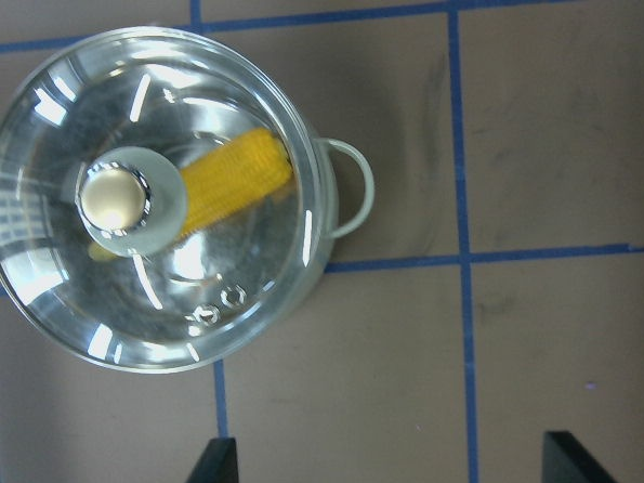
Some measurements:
[INFO] the lid at <109, 130> depth estimate: 37.4 cm.
[INFO] the lid at <109, 130> lateral position vs fingertips: 19.2 cm to the left.
